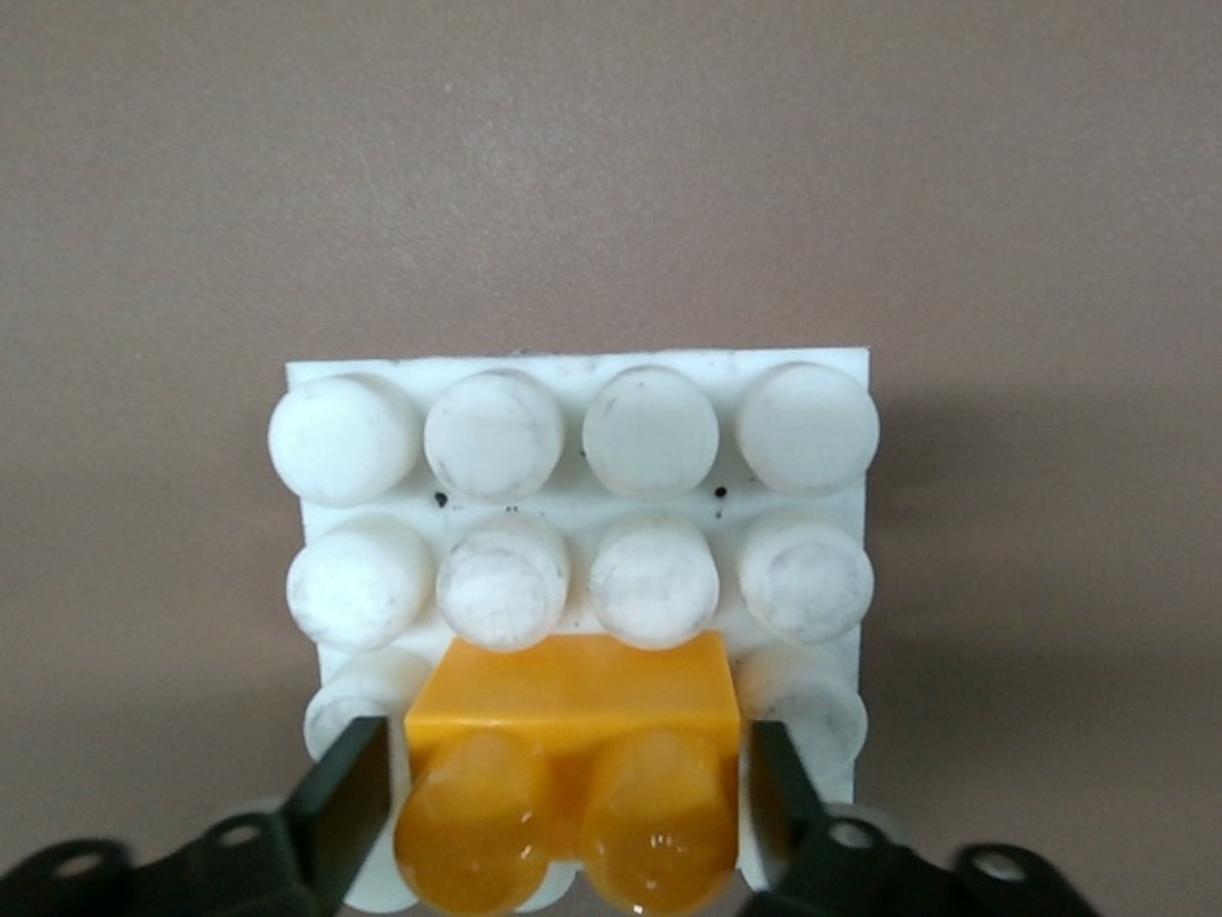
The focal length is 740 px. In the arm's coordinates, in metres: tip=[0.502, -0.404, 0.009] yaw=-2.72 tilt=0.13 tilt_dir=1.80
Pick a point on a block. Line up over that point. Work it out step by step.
Block: at (575, 690)
Spot straight below the gripper: (570, 746)
Offset right in the picture ≈ 0.004 m
Offset up in the picture ≈ 0.023 m
Picture right, in the arm's axes = (cos(yaw), sin(yaw)) = (cos(-2.72), sin(-2.72)) = (-0.912, -0.409)
Picture up, in the arm's axes = (-sin(yaw), cos(yaw)) = (0.409, -0.912)
Move = offset right × picture right + offset up × picture up = 0.004 × (-0.912, -0.409) + 0.023 × (0.409, -0.912) = (0.006, -0.023) m
Goal = tip + move = (0.502, -0.404) + (0.006, -0.023) = (0.508, -0.427) m
Distance to move = √(0.006² + (-0.023)²) = 0.024 m
Already lined up (within 0.02 m)? 0.024 ≥ 0.02, so no
